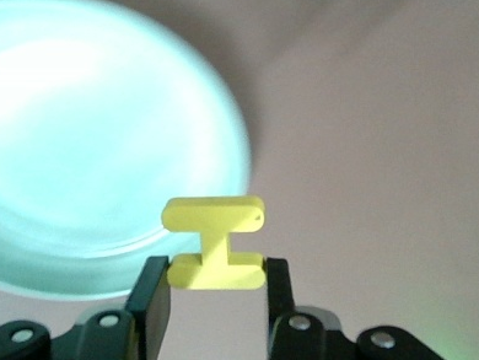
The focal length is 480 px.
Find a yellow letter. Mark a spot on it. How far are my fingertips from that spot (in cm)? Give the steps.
Where the fingertips would meet: pixel (215, 299), depth ~ 16.4 cm
Yellow letter: pixel (214, 246), depth ~ 14.6 cm
Ahead = object depth - fingertip depth = 14.6 - 16.4 = -1.8 cm
Right of the fingertips ~ 0.1 cm
Down from the fingertips ~ -2.3 cm
Total distance = sqrt(ahead**2 + right**2 + down**2) = sqrt((-1.8)**2 + 0.1**2 + (-2.3)**2) = 2.9 cm
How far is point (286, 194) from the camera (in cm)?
31.7
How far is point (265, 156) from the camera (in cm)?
29.9
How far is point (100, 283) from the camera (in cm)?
31.1
